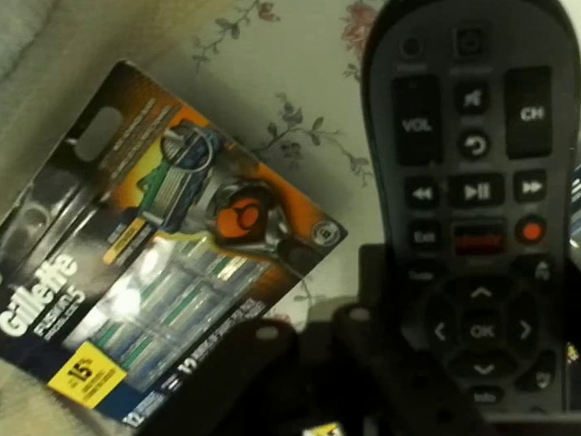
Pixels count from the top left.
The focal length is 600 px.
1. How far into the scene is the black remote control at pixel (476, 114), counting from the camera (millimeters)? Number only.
131
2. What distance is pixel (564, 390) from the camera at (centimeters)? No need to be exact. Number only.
15
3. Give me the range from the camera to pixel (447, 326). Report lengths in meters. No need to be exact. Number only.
0.15
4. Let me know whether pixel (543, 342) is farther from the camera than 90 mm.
Yes.
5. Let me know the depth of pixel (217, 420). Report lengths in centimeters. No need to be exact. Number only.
10
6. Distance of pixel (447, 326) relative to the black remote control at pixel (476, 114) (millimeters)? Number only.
57
